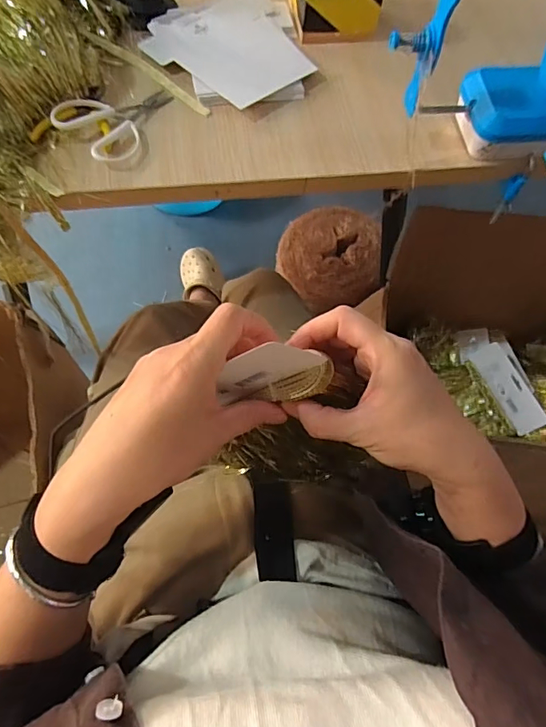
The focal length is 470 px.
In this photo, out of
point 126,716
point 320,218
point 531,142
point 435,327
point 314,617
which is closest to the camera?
point 126,716

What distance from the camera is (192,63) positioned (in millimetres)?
594

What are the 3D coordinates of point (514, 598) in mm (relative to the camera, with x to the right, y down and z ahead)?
(156, 153, 305)

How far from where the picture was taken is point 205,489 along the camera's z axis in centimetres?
42.1

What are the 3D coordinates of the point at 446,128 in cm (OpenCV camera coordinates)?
(20.9, -28.5, 58.5)

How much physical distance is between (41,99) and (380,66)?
1.406ft

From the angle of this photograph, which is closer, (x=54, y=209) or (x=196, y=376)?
(x=196, y=376)

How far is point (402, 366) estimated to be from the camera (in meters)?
0.285

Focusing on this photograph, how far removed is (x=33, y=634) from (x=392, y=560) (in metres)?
0.231

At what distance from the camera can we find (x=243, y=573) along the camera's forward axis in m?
0.331

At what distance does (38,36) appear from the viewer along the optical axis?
1.619 ft

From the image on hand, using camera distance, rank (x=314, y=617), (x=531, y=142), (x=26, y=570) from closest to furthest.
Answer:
(x=26, y=570)
(x=314, y=617)
(x=531, y=142)

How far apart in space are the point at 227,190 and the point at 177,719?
0.480 metres

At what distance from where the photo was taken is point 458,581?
246 millimetres

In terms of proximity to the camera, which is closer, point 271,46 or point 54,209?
point 54,209

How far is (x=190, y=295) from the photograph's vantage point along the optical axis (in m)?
1.173

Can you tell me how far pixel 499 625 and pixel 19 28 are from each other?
0.663 metres

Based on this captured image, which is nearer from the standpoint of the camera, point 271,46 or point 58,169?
point 58,169

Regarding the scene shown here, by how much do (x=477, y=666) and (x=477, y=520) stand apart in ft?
0.363

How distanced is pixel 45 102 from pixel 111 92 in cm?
8.6

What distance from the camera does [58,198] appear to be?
491 mm

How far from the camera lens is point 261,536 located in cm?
34.8

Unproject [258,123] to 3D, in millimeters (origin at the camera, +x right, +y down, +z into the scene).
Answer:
(-19, -286, 565)
